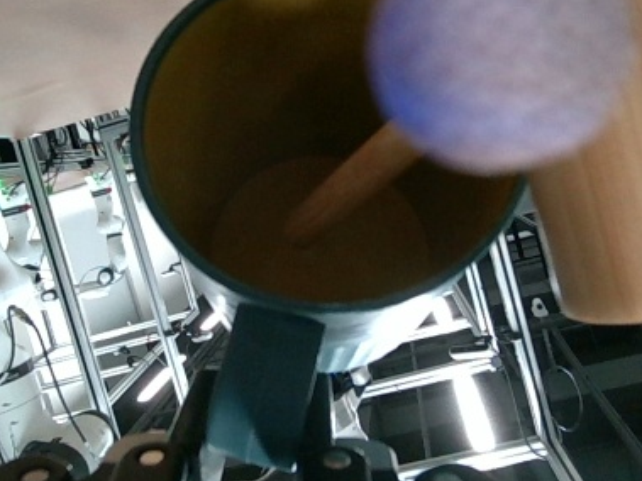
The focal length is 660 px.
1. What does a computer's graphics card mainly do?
It mainly produces the images that are shown on the screen.
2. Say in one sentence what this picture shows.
A close view into a round cup-like container with a wooden stick in it, with metal framing and bright lights behind.
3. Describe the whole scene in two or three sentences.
A round container with a dark rim and a yellowish-brown inside fills the middle of the view, with a wooden stick in it and a blurry bluish-purple rounded object in front. A pale wooden piece is at the right, and a dark teal piece sticks out from the container toward the bottom. Behind are metal frames, cables, bright lights and white machinery that looks like robot arms.
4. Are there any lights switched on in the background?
Yes, several bright lights are on in the background.
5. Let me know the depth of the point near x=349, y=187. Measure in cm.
15 cm
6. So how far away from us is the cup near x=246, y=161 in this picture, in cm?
20 cm
